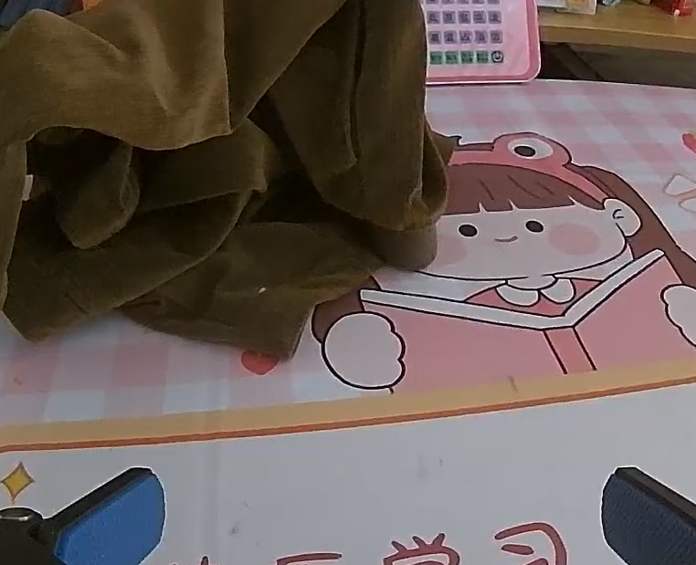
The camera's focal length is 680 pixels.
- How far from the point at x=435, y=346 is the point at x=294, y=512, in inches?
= 3.8
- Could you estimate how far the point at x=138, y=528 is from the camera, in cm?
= 11.2
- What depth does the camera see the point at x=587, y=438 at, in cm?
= 24.3
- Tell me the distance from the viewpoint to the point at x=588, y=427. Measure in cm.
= 24.7
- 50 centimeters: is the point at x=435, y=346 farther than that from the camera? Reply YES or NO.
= NO
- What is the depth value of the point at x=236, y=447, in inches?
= 9.6
